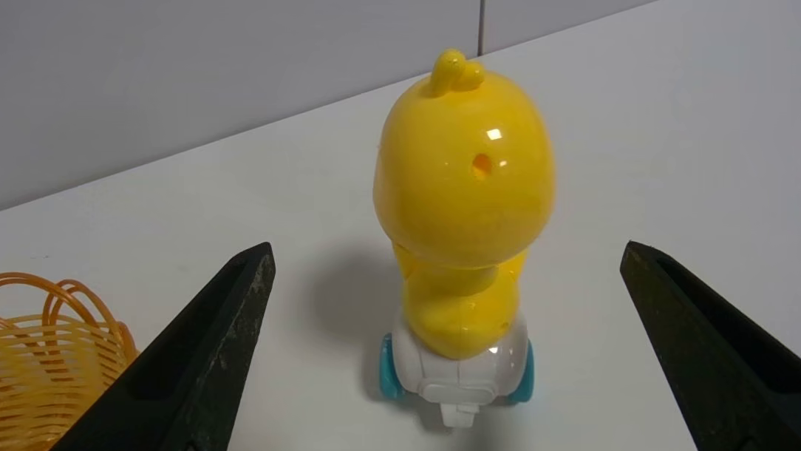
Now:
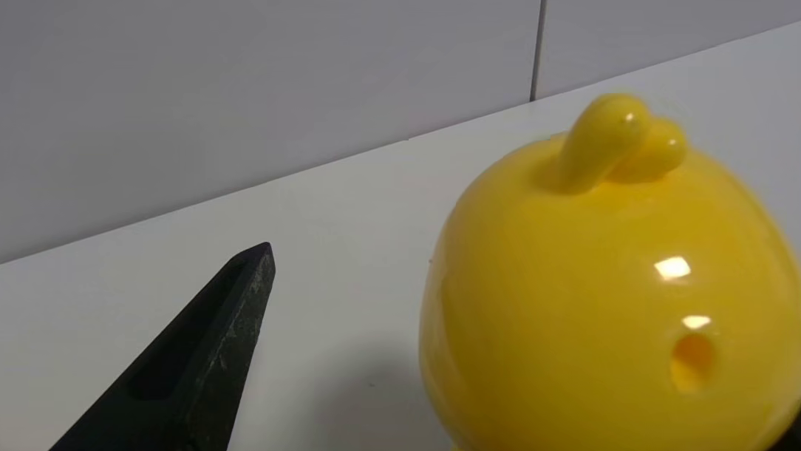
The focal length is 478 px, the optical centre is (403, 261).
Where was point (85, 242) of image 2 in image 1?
[110, 178]
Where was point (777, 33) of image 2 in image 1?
out of view
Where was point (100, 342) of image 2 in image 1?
[136, 251]
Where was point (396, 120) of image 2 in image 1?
[363, 73]
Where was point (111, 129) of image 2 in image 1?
[131, 82]
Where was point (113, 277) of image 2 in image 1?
[139, 204]
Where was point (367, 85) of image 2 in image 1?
[338, 43]
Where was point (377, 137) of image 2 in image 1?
[348, 88]
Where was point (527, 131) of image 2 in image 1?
hidden
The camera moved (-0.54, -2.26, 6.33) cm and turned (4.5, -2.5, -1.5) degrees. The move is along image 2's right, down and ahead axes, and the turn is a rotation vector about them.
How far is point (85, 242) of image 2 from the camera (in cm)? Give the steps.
Same point in image 1: (110, 178)
Lens distortion: small
Corrected for the turn = (110, 178) rotated by (-4.5, 2.5, 1.5) degrees = (143, 211)
Shift in x = 143 - 85 = 58 px
Pixels from centre = 143 - 403 = -260 px
Depth = (focal length * move right - pixels from centre * move ahead) / shift = (478 * (-0.54) - (-260) * 6.33) / 58 = (-258.12 - (-1645.8)) / 58 = 1387.68 / 58 = 23.9 cm
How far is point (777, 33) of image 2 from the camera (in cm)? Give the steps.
Same point in image 1: out of view, so can't triangulate
Depth ~ 33.6 cm
